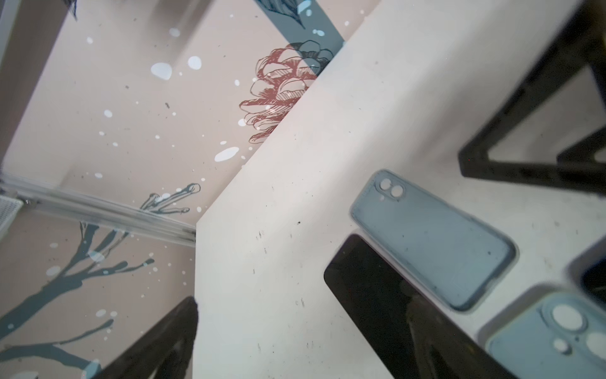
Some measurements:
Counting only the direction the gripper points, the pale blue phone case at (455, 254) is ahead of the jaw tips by 8.8 centimetres.
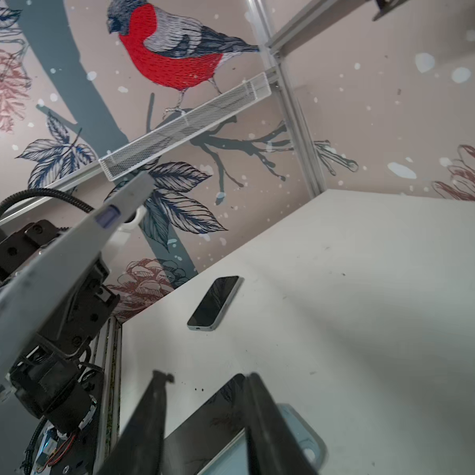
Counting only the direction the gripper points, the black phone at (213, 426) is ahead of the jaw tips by 14.1 centimetres.
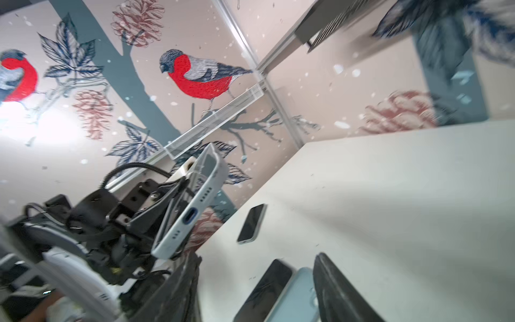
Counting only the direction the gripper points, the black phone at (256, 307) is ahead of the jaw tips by 13.2 centimetres.
